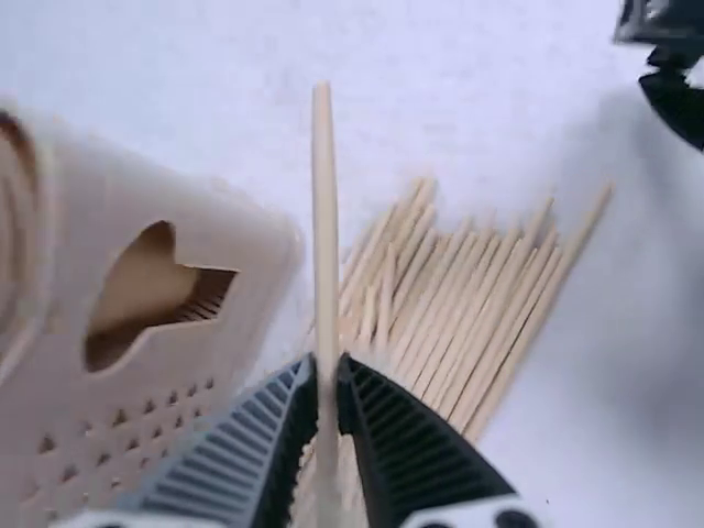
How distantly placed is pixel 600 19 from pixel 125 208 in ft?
0.715

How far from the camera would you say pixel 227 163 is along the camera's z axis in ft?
0.866

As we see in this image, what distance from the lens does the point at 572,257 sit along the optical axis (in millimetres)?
226

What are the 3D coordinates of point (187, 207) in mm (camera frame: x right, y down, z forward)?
(-53, -19, 161)

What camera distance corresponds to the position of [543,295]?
22.9 cm

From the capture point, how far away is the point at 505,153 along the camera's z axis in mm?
233

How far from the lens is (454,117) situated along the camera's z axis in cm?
23.7

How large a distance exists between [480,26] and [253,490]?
0.752ft

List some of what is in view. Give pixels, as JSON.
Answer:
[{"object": "chopstick", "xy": [321, 220]}]

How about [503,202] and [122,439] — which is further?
[503,202]

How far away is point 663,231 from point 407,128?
4.85 inches

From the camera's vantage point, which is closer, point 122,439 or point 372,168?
point 122,439

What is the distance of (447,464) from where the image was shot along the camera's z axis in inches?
3.51

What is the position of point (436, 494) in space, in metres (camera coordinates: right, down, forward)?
(0.014, 0.038, 0.083)

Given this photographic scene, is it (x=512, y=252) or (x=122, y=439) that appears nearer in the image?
(x=122, y=439)

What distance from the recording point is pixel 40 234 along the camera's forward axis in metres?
0.114

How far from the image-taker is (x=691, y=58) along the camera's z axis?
0.604ft

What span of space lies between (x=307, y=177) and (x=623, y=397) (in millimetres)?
180
